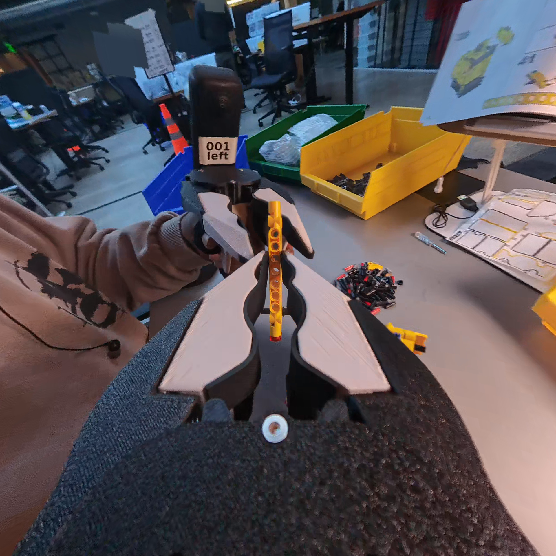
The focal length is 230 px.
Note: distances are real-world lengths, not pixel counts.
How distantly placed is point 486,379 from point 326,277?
22.5 centimetres

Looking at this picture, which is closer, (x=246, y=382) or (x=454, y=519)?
(x=454, y=519)

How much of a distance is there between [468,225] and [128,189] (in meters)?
3.538

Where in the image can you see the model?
(406, 337)

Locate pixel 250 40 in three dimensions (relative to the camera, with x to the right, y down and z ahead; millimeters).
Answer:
(-491, -4179, 4098)

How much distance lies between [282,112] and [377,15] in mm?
2803

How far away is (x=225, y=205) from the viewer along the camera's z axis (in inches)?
7.76

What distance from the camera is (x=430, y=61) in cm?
387.3

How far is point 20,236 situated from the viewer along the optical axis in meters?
0.284

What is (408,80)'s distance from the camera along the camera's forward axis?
3600 mm

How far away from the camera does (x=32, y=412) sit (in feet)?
0.598

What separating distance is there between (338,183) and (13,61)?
7450mm

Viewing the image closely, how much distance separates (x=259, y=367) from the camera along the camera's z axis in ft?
0.929

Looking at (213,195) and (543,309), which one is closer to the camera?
(213,195)

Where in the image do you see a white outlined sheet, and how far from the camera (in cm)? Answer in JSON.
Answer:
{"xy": [511, 234], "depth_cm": 34.8}

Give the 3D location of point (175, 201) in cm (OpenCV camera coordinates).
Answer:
(-28.4, -21.4, 65.0)

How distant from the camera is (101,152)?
14.881 ft

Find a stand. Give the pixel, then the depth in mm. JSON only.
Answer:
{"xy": [494, 168], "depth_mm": 347}

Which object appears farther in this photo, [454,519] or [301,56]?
[301,56]

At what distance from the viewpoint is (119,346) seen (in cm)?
28.6

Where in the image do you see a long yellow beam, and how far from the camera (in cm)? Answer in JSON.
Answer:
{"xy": [274, 228], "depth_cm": 14.6}

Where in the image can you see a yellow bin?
(376, 168)
